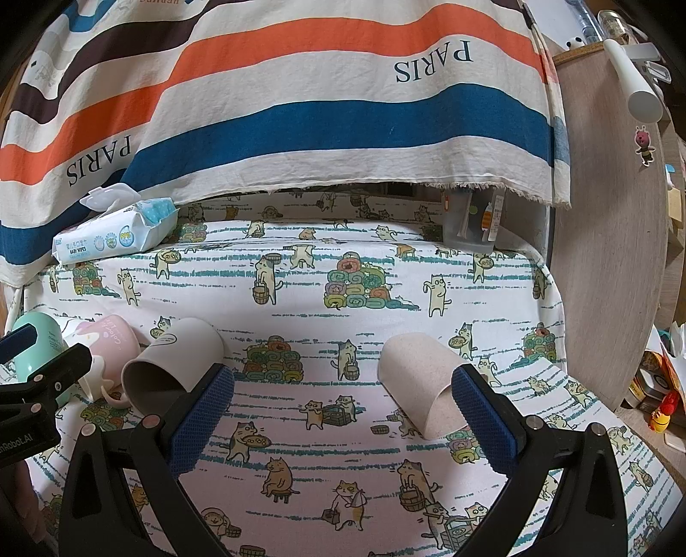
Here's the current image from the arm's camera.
[request] Could you check which is nearer to the camera, point 292,271 or the beige cup near 425,386? Tell me briefly.
[reply] It looks like the beige cup near 425,386 is nearer.
[request] Is there a white cup in view? Yes or no?
[reply] yes
[request] If I'm looking through this camera, how far away is point 432,197? No need to be exact. Tell me briefly.
[reply] 443 millimeters or so.
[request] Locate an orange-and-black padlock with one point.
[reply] The camera can't see the orange-and-black padlock from here.
